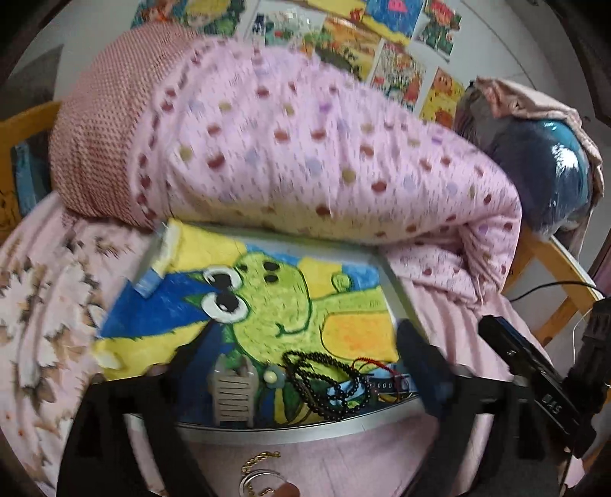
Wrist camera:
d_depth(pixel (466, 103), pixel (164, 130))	28.4 centimeters.
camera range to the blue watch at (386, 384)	20.2 centimeters.
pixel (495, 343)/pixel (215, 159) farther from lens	Pixel (215, 159).
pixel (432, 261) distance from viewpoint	38.8 centimeters.
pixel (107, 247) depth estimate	25.4 centimeters.
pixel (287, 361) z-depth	22.3 centimeters.
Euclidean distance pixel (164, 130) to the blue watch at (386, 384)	37.4 centimeters.
